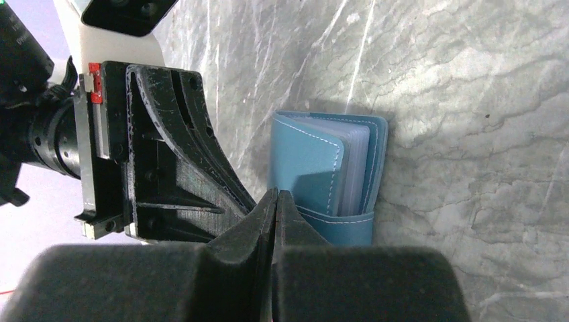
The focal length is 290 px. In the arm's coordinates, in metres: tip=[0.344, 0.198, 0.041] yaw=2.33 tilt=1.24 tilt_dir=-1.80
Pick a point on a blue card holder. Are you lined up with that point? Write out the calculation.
Blue card holder: at (308, 157)
Where the gripper would land, going straight down: (327, 193)
Error right in the image ≈ 0.013 m (as if seen from straight overhead; perspective puts the point's pixel left of the landing spot)
Error up in the image ≈ 0.019 m
Image right, in the arm's axes = (cos(yaw), sin(yaw)) = (cos(2.33), sin(2.33)) = (-0.688, 0.725)
Image up, in the arm's axes = (-sin(yaw), cos(yaw)) = (-0.725, -0.688)
Move = error right × image right + error up × image up = 0.013 × (-0.688, 0.725) + 0.019 × (-0.725, -0.688) = (-0.023, -0.004) m
Target = tip + move = (0.344, 0.198) + (-0.023, -0.004) = (0.321, 0.194) m
Distance to move = √((-0.023)² + (-0.004)²) = 0.023 m
Lined up (within 0.02 m)? 0.023 ≥ 0.02, so no
